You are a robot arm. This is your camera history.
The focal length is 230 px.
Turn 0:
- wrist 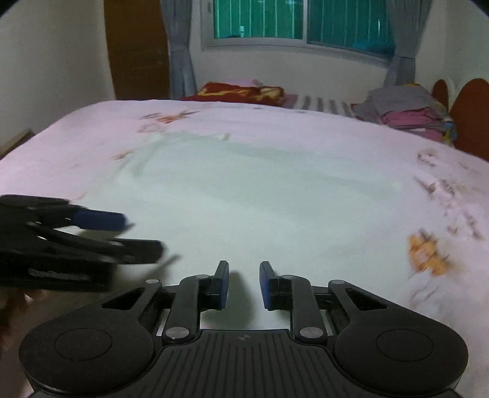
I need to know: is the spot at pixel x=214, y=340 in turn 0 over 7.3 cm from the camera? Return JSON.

{"answer": false}

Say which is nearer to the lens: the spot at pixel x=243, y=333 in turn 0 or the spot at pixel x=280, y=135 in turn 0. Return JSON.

{"answer": "spot at pixel x=243, y=333 in turn 0"}

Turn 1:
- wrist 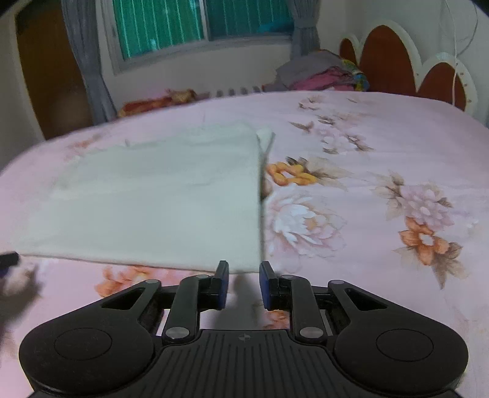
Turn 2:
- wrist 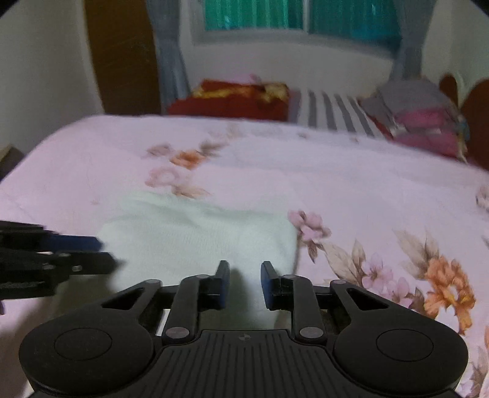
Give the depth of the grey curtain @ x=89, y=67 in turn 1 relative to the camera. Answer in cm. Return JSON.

{"answer_cm": 130.0}

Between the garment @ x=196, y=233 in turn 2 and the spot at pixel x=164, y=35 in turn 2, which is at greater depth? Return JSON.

{"answer": "spot at pixel x=164, y=35 in turn 2"}

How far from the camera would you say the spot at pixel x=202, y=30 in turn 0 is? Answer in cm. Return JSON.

{"answer_cm": 146.7}

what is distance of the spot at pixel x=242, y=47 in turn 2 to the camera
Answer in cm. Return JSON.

{"answer_cm": 136.7}

